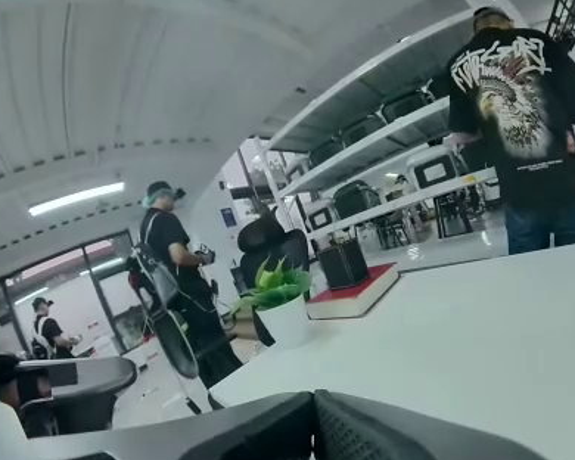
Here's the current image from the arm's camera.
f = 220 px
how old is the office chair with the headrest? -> Can't tell its age from the photo.
So how far away from us is the plant at pixel column 279, row 288 in this picture? A rough figure will do. -> ~0.4m
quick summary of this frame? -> A tilted wide-angle view of a bright indoor workspace, with a white table up front, office chairs, shelving and a few people standing around.
Q: distance between the plant at pixel column 279, row 288 and point column 180, row 185? A rough figure will do. -> ~4.3m
Compared with point column 345, row 102, is point column 196, row 124 closer to the camera? -> nope
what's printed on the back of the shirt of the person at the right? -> It has a large pale graphic with white graffiti-style lettering above it.
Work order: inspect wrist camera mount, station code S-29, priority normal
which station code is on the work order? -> The station code is S-29.
